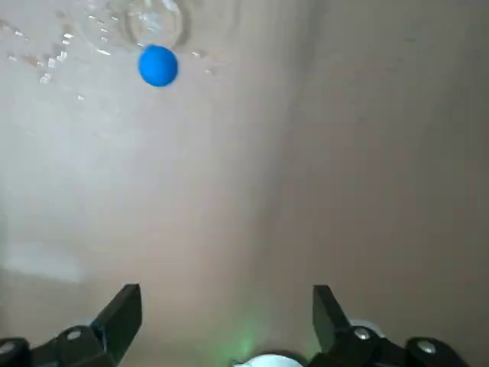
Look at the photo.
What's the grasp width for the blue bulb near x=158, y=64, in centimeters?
3.3 centimeters
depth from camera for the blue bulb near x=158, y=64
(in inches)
9.9 inches
